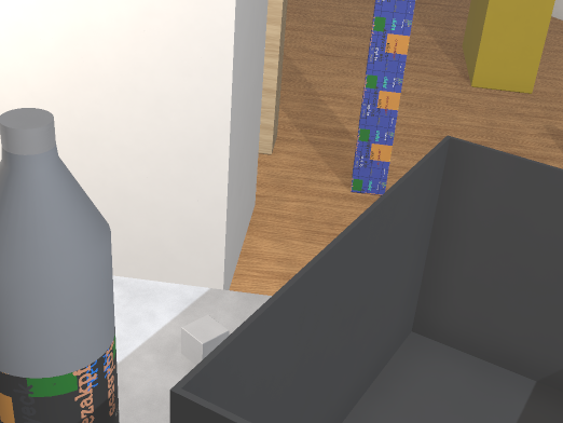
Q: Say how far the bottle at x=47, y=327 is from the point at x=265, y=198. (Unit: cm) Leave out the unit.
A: 181
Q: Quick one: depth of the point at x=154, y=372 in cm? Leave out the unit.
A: 74
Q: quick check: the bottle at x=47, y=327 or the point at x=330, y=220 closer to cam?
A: bottle at x=47, y=327
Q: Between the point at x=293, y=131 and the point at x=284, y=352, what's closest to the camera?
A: point at x=284, y=352
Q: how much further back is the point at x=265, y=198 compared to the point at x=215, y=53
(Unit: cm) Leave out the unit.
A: 77
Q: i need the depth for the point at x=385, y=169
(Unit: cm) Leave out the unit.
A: 230
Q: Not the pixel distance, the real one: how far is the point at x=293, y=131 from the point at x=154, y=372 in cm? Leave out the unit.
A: 201
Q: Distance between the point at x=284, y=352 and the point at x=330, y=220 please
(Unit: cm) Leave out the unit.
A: 169
